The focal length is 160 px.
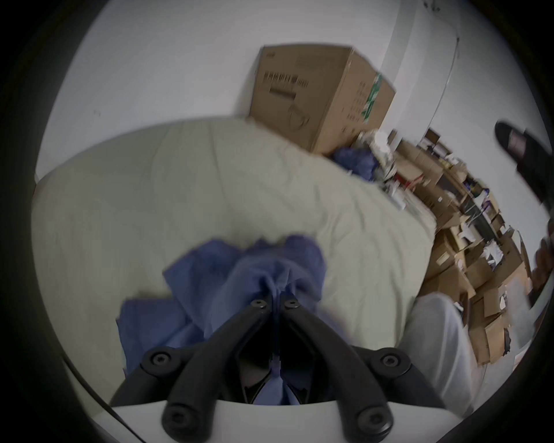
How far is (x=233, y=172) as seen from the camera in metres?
0.416

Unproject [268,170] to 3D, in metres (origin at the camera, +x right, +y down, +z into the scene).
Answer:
(-0.026, -0.153, 0.463)

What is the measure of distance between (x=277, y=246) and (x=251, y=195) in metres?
0.145

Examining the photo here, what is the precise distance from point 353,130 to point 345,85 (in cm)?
26.2

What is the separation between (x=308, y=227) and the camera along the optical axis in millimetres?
344

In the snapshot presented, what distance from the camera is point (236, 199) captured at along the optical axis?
0.350 meters

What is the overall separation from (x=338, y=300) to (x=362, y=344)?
0.092 m

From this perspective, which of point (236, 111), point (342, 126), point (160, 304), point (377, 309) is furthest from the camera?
point (236, 111)

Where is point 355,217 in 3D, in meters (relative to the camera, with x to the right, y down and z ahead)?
(0.212, -0.011, 0.411)

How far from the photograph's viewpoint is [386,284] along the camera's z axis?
286 millimetres

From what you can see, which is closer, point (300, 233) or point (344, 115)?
point (300, 233)

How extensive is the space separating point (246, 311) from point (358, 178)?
2.168 ft

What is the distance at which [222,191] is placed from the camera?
0.357 meters

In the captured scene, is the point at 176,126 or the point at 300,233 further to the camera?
the point at 176,126

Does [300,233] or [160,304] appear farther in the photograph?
[300,233]

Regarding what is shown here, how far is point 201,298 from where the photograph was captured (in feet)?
0.596

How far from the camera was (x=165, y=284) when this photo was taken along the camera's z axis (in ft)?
0.642

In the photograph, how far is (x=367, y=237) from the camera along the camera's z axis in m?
0.371

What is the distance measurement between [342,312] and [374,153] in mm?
646

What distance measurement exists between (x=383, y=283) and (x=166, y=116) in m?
1.145

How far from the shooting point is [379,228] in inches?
16.15

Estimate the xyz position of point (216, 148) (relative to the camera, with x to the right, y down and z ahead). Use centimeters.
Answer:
(-20.8, -25.3, 49.9)

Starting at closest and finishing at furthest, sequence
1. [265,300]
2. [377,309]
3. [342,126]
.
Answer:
[265,300] < [377,309] < [342,126]
